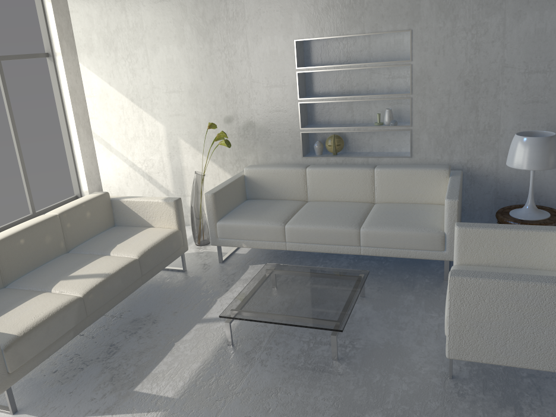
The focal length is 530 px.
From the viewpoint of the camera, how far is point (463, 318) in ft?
8.00

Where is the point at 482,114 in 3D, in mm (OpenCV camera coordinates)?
(1546, -709, 4026)

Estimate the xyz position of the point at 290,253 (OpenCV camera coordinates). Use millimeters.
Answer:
(100, 375, 4346)

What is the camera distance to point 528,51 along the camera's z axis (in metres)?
3.80

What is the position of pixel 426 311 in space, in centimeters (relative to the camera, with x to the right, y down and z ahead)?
(92, 64, 328)

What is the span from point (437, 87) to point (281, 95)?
1.27 metres

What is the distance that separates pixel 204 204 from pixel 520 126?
8.53 ft

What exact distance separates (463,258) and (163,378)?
1.80 m

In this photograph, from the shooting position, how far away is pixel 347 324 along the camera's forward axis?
321cm

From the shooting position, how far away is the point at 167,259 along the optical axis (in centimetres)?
388

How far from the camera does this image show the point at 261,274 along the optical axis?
3540mm

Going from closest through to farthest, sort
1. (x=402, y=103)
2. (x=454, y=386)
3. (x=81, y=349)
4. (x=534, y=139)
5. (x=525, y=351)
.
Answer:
(x=525, y=351), (x=454, y=386), (x=81, y=349), (x=534, y=139), (x=402, y=103)

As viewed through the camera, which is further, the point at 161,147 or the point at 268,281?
the point at 161,147

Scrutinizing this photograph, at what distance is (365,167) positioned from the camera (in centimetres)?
423

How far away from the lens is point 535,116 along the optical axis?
3906 millimetres

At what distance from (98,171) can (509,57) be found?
492 centimetres

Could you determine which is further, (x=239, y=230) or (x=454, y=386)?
(x=239, y=230)

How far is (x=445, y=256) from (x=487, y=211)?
88 centimetres

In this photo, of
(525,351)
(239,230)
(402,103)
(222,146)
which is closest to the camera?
(525,351)

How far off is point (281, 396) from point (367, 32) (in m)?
2.84

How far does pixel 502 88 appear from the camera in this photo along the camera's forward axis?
3922mm

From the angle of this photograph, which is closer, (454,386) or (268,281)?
(454,386)

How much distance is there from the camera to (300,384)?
268 cm
